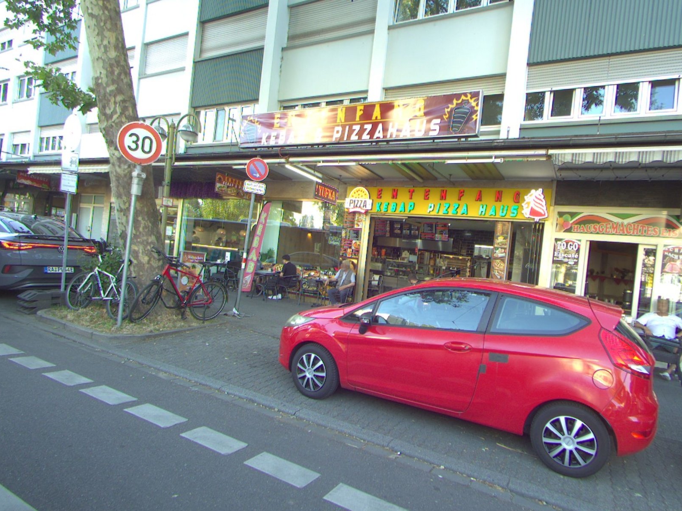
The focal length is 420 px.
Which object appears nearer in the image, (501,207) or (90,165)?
(501,207)

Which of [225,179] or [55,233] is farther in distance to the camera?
[225,179]

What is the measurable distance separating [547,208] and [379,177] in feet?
12.9

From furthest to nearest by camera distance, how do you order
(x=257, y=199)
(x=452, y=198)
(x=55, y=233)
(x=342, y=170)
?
(x=257, y=199) > (x=342, y=170) > (x=452, y=198) > (x=55, y=233)

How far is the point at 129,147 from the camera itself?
6255 mm

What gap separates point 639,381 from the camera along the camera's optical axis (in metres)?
3.21

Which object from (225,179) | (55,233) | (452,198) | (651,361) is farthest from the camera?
(225,179)

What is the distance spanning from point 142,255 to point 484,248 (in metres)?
13.4

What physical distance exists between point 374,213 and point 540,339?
7.64 m

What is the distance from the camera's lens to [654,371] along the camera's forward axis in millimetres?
3289

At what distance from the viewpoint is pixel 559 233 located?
856 centimetres

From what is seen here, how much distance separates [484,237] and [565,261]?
263 inches

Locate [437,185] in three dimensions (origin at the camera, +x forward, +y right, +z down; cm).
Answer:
(1005, 233, -161)

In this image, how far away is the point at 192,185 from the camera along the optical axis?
1435 centimetres

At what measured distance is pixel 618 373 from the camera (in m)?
3.22

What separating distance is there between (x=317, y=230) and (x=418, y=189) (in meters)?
3.36

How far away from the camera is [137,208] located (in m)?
6.67

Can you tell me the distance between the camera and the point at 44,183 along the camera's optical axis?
18.6 m

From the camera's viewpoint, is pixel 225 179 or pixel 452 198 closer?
pixel 452 198

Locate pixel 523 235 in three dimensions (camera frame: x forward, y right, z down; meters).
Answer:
(12.37, 5.45, -0.57)

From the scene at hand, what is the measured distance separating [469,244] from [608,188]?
7.30m

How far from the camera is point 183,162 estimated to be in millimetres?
11656

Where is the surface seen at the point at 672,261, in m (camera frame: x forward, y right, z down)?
(7.53, 6.10, 0.11)
